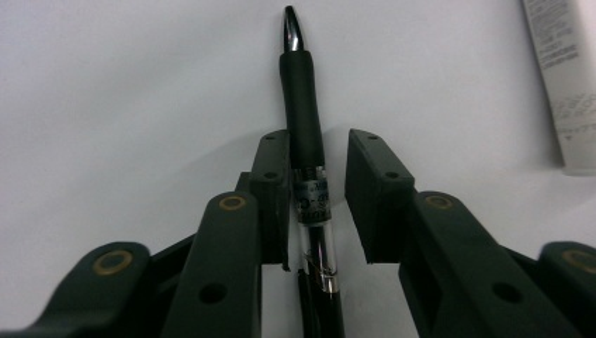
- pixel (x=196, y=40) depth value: 0.11 metres
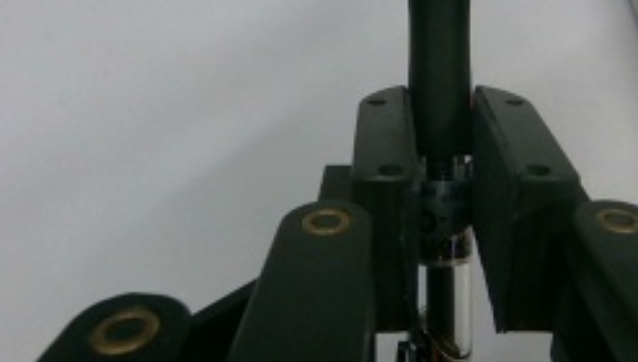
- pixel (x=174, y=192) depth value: 0.18 metres
